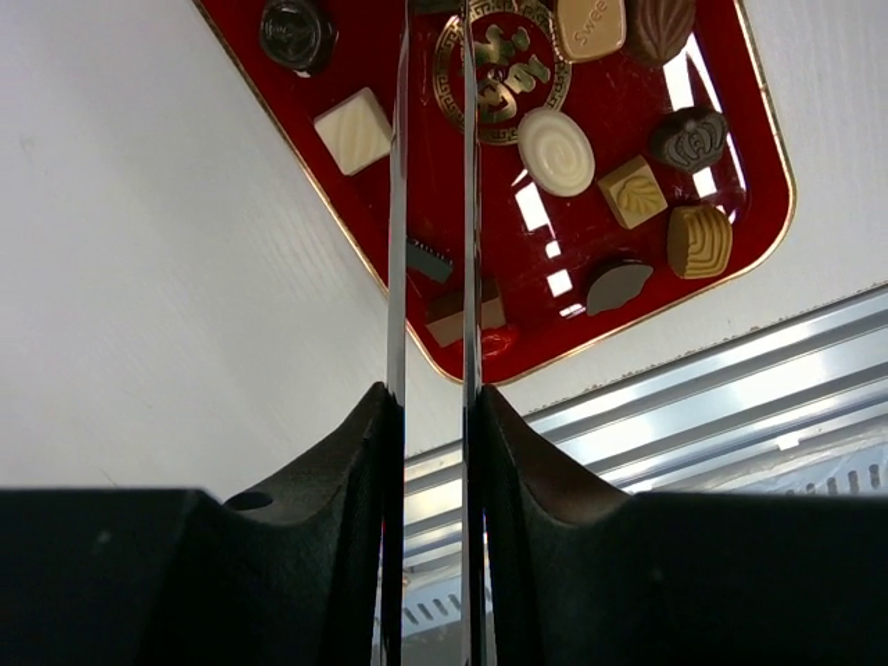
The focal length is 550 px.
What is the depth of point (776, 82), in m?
0.21
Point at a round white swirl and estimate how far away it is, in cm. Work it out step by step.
Position in the image: (552, 144)
Edge pixels: (529, 112), (582, 192)
Apparent span = sqrt((582 - 529)**2 + (192 - 112)**2) = 96 px
Actual span ~ 3.8 cm
Distance from the camera = focal length * actual span / apparent span = 550 * 3.8 / 96 = 21.8 cm
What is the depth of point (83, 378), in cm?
28.2
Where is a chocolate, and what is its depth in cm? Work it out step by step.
Position in the image: (688, 142)
Edge pixels: (657, 127), (723, 149)
Apparent span = sqrt((723 - 657)**2 + (149 - 127)**2) = 70 px
Actual span ~ 2.6 cm
Distance from the camera = focal length * actual span / apparent span = 550 * 2.6 / 70 = 20.4 cm
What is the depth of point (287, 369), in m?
0.28
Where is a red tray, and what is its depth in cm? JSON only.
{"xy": [618, 100], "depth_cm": 21.7}
